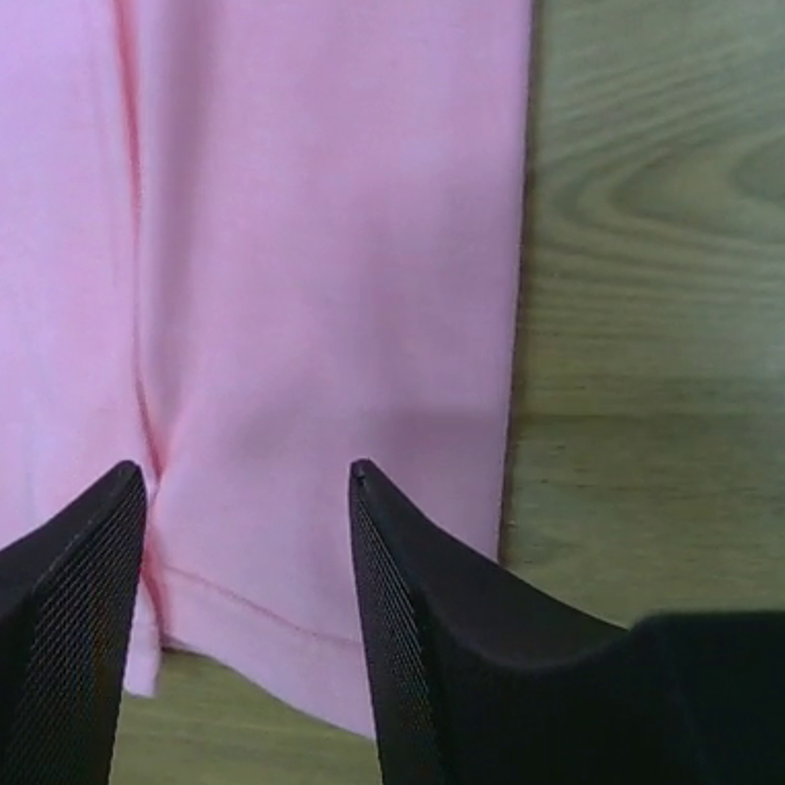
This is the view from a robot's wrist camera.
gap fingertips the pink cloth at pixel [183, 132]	91 millimeters
